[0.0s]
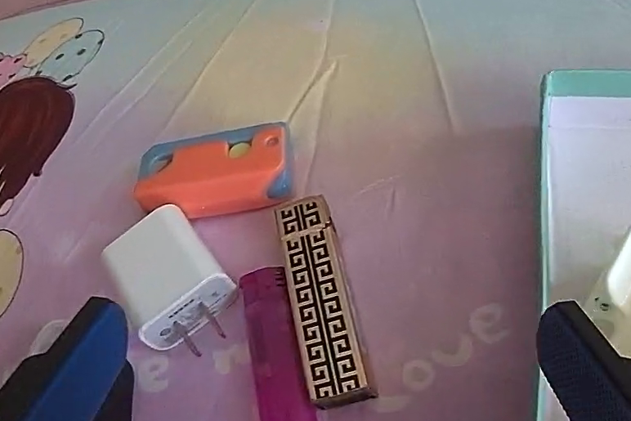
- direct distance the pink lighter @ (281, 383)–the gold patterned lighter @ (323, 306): 0.031 m
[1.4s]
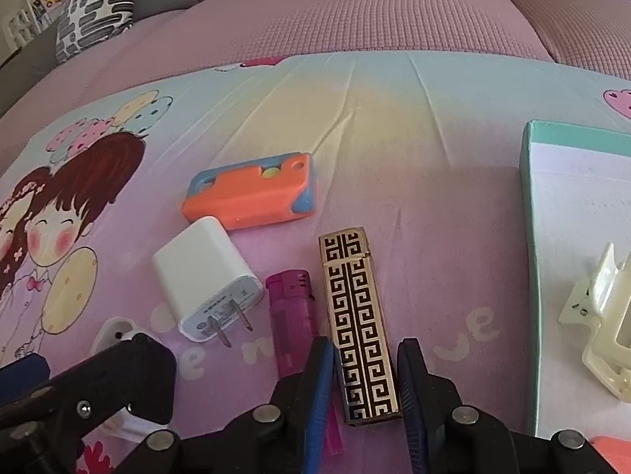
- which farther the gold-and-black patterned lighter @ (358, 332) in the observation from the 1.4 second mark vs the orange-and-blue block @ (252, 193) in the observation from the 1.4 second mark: The orange-and-blue block
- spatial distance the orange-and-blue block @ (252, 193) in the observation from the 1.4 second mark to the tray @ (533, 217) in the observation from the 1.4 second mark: 0.126 m
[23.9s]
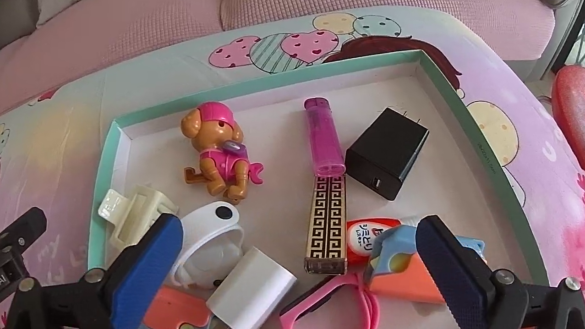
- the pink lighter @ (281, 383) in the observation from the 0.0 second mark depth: 0.158 m
